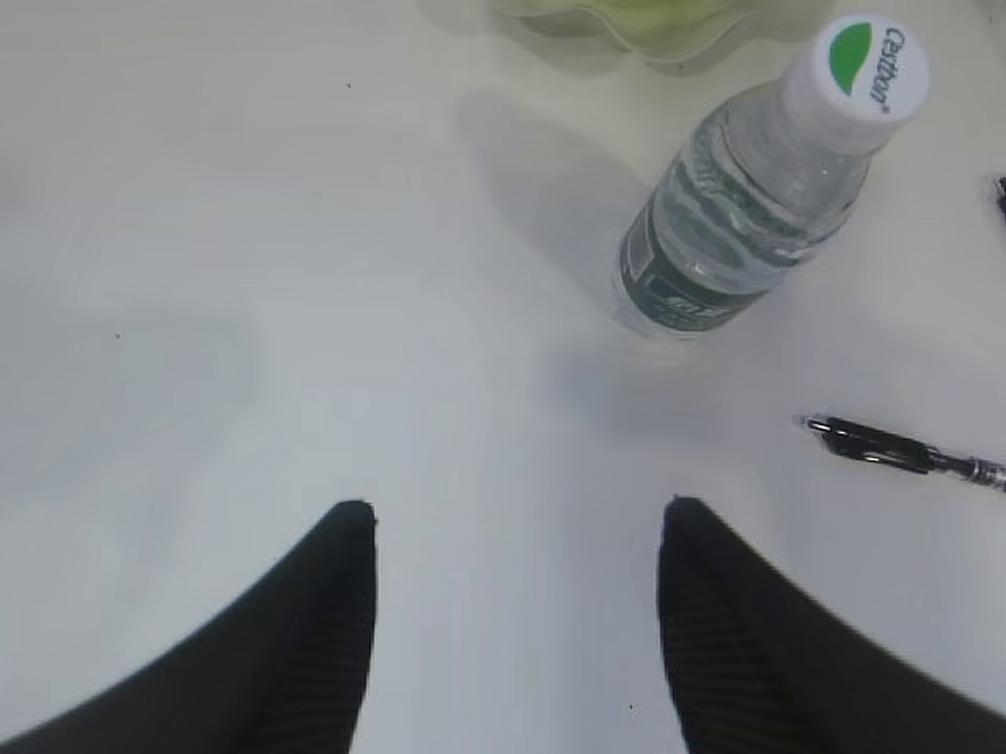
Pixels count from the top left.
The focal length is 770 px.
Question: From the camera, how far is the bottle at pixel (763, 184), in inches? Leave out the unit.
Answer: 9.0

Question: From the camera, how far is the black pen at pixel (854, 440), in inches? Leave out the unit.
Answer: 13.6

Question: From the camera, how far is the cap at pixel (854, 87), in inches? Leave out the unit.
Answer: 7.5

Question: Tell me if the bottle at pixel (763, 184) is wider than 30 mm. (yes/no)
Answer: Yes.

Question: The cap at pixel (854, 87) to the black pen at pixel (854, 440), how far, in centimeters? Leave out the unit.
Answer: 20.1

